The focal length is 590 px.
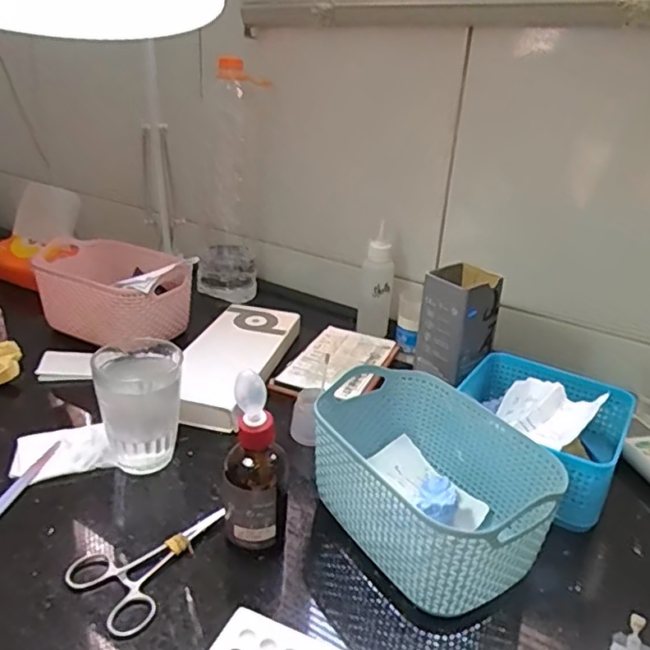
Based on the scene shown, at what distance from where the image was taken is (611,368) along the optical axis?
0.678 metres

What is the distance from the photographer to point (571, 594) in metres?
0.394

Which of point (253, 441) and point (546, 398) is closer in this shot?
point (253, 441)

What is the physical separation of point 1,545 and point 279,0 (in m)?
0.678

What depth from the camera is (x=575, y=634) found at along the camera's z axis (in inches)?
14.37

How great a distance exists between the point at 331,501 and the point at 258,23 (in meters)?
0.648

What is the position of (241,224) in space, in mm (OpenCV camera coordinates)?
(-127, -153, 898)

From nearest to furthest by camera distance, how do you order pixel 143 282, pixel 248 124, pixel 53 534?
pixel 53 534, pixel 143 282, pixel 248 124

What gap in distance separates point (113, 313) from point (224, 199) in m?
0.271

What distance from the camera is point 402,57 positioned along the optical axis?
82.8 cm

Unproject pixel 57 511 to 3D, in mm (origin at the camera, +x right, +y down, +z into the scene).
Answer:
(-200, 140, 441)

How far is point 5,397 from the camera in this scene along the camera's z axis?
59.3cm

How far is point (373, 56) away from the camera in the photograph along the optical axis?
81.1 cm

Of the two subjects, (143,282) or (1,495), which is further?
(143,282)

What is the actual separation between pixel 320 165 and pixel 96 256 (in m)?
0.355

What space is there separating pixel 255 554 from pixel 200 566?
37mm

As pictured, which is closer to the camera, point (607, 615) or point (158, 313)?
point (607, 615)

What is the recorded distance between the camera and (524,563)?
39.1 centimetres

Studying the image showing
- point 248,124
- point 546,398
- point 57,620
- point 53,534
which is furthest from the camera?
point 248,124

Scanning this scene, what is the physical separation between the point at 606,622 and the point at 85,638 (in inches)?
12.53

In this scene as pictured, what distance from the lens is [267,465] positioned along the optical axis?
39.6cm

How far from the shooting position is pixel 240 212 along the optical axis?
87.7 centimetres

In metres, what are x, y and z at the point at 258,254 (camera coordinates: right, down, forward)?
(-0.104, -0.109, 0.918)
